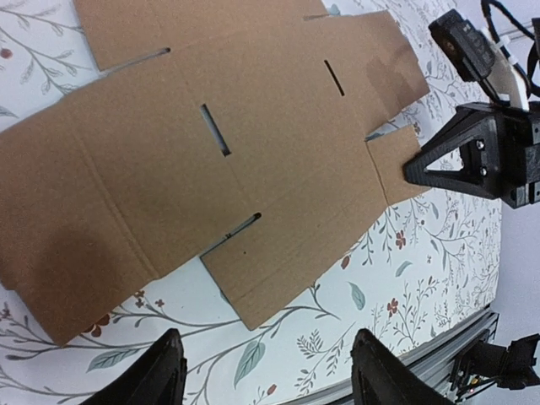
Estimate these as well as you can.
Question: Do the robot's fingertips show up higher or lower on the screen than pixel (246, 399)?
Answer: The robot's fingertips are higher in the image.

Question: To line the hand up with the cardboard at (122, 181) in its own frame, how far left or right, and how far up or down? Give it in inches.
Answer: Move the gripper 2.6 in to the left and 1.7 in up.

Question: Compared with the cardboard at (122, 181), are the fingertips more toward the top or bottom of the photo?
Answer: The fingertips are nearer the bottom of the photo than the cardboard at (122, 181).

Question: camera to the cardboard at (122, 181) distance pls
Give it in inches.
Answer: Looks like 4.8 in.

